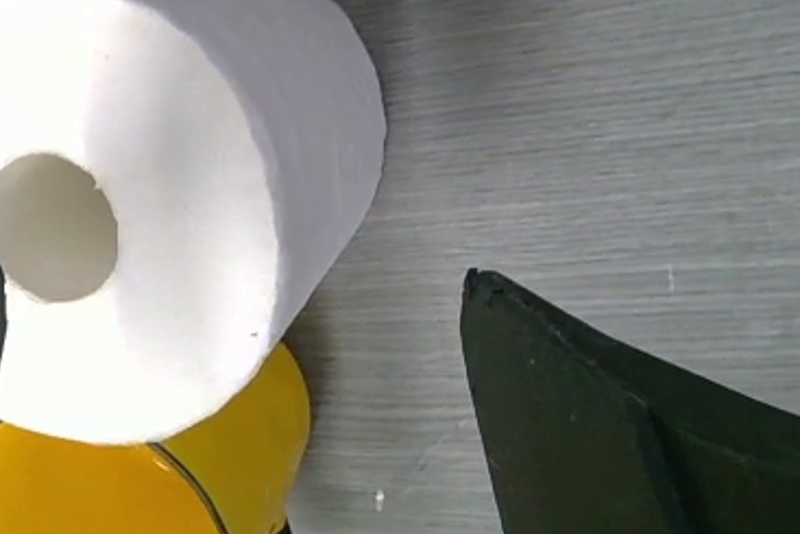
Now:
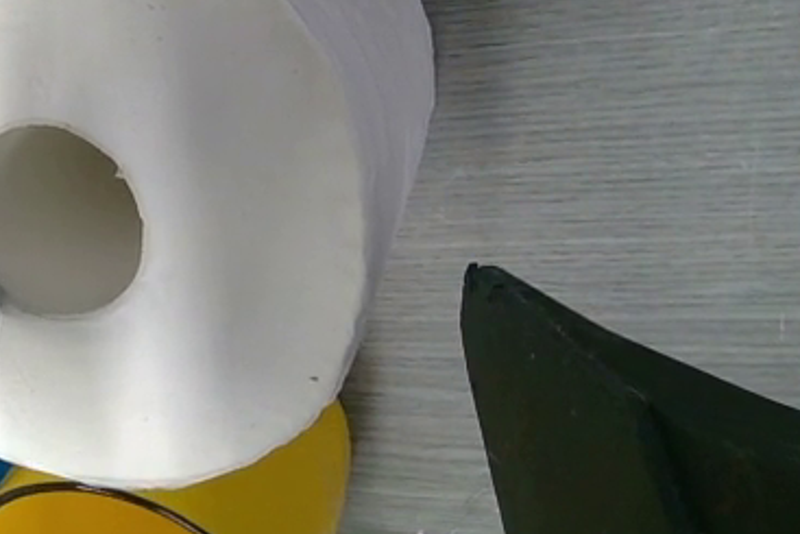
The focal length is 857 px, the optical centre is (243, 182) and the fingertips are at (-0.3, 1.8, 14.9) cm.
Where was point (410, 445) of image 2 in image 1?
[364, 407]
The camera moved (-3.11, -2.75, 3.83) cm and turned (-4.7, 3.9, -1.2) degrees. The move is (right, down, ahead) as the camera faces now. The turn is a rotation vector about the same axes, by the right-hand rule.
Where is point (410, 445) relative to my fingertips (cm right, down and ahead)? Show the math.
Same point in image 1: (364, 407)
Lens distortion: small
With the camera's turn undone = (364, 407) rotated by (4.7, -3.9, 1.2) degrees = (299, 334)
Parallax in x = 299 - 410 = -111 px
Pixels from centre = 299 - 243 = 56 px
Depth = (focal length * move right - pixels from centre * move ahead) / parallax = (857 * (-3.11) - 56 * 3.83) / (-111) = (-2665.27 - 214.48) / (-111) = -2879.75 / (-111) = 25.9 cm
Right of the camera = (x - centre x) * depth / focal length = (410 - 243) * 25.9 / 857 = 5.0 cm
Down from the camera = (y - centre y) * depth / focal length = (445 - 182) * 25.9 / 857 = 7.9 cm
Offset = (right, down, depth) - fingertips = (5.0, 7.9, 25.9) - (-0.3, 1.8, 14.9) = (5.3, 6.1, 11.0) cm
Between the fingers? no
